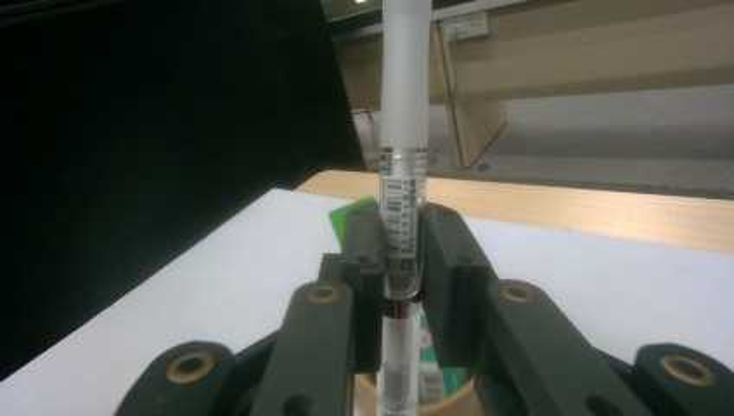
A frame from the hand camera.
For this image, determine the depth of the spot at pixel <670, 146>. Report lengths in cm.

143.1 centimeters

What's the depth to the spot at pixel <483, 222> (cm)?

34.6 centimeters

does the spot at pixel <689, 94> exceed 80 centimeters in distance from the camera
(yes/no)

Yes

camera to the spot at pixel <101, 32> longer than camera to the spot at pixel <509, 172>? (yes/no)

No

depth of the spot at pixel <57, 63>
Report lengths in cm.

66.3 centimeters

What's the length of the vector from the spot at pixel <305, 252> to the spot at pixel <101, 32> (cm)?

66.6 centimeters

